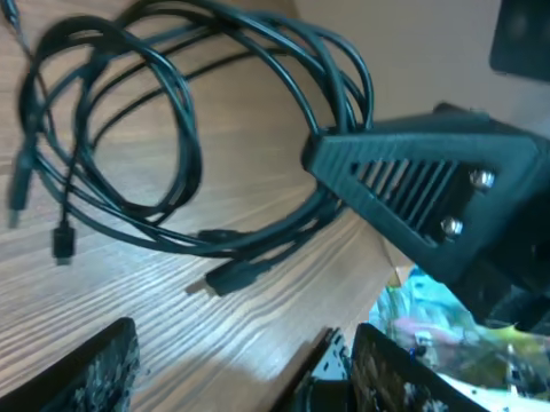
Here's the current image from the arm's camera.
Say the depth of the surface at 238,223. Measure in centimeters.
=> Looks like 49.2 cm.
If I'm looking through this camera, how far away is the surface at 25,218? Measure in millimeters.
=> About 276 mm.
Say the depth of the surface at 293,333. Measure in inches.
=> About 20.7 in.
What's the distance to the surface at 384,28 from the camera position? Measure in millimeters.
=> Close to 823 mm.
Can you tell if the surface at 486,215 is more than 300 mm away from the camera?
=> no
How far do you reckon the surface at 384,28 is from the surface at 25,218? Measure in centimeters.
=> Roughly 80.2 cm in a straight line.
